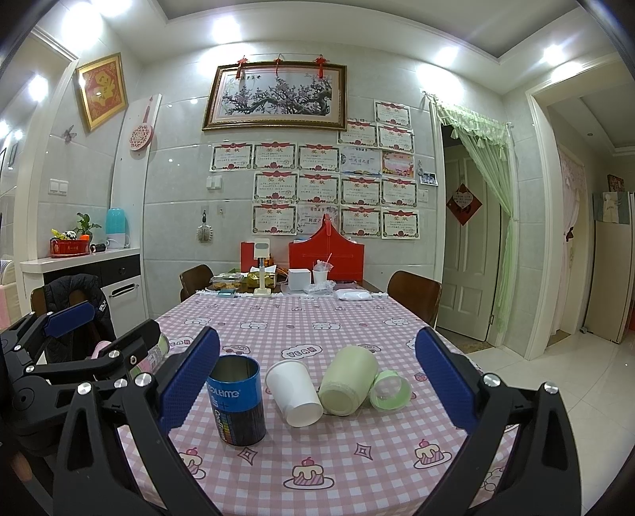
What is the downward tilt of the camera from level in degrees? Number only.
6
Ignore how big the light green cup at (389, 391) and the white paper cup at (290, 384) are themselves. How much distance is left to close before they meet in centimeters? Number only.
7.9
